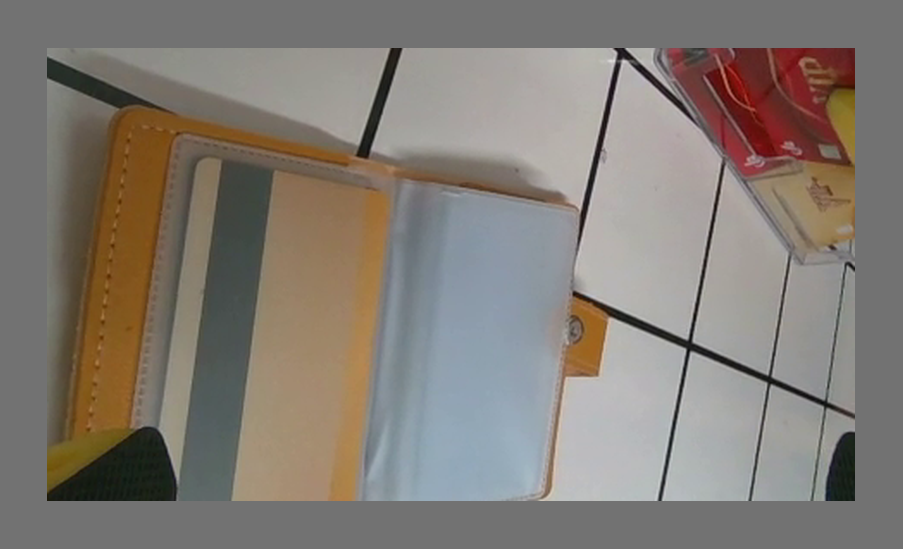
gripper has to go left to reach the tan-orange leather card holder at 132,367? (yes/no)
Yes
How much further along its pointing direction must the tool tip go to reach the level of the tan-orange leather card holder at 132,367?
0.037 m
